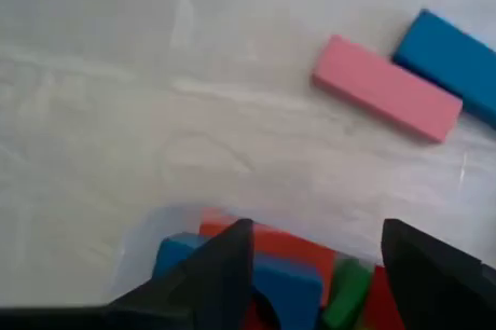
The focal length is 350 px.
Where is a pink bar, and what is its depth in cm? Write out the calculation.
Position in the image: (386, 88)
Opposite edges: (319, 56), (453, 126)
Apparent size = sqrt((453 - 319)^2 + (126 - 56)^2) = 151 px
True size ≈ 7.6 cm
Distance = focal length * true size / apparent size = 350 * 7.6 / 151 = 17.6 cm
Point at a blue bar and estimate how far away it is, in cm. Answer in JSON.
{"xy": [481, 79], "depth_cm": 17.6}
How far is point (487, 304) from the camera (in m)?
0.062
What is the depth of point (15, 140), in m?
0.189
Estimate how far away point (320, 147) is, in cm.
18.9
